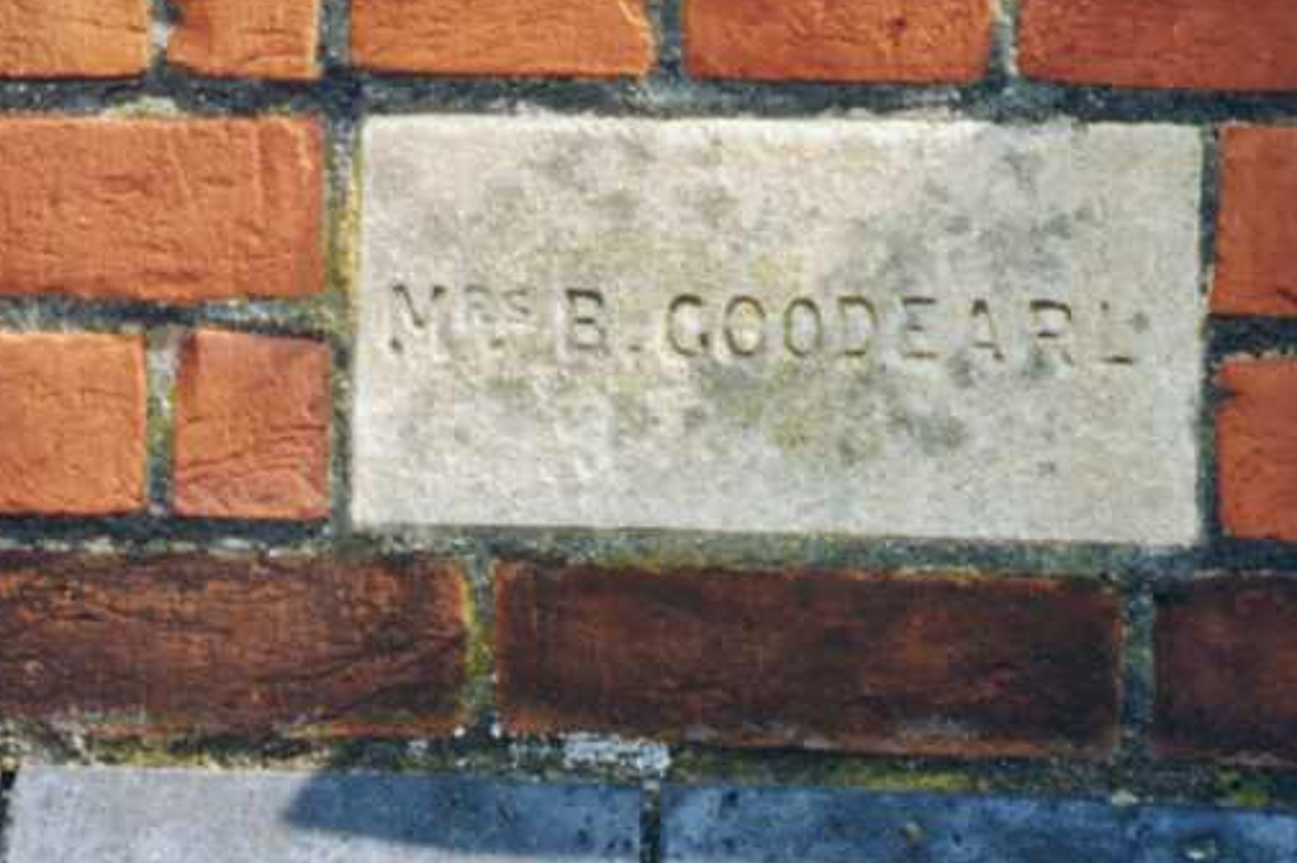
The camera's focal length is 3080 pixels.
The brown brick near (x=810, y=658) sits 1.110 meters from the camera.
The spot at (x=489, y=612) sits 1.114 meters from the camera.
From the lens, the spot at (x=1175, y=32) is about 1.092 meters away.
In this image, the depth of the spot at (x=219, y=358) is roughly 1.110 meters.
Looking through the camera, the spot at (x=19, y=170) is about 1.112 meters away.
